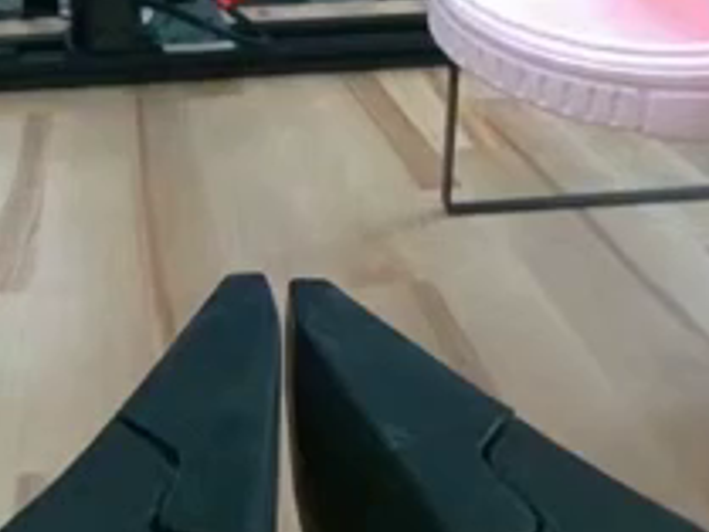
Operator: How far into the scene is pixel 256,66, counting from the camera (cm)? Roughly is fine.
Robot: 75
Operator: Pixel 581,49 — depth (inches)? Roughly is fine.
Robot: 10
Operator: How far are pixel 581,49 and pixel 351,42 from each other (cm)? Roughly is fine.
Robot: 54
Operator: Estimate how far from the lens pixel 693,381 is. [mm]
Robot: 438
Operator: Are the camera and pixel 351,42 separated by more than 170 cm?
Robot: no
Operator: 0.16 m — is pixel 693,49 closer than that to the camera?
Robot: no
